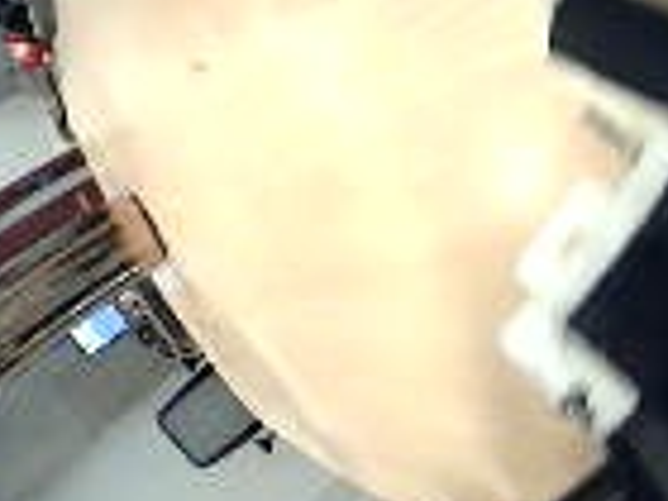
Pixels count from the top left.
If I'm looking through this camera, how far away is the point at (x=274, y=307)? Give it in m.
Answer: 0.240
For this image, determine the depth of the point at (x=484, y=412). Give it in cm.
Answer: 13.2
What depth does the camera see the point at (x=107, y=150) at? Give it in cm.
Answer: 41.9
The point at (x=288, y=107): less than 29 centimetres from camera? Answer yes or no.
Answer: yes
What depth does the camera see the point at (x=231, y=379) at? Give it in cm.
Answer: 64.8
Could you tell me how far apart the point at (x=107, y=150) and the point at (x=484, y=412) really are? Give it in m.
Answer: 0.493
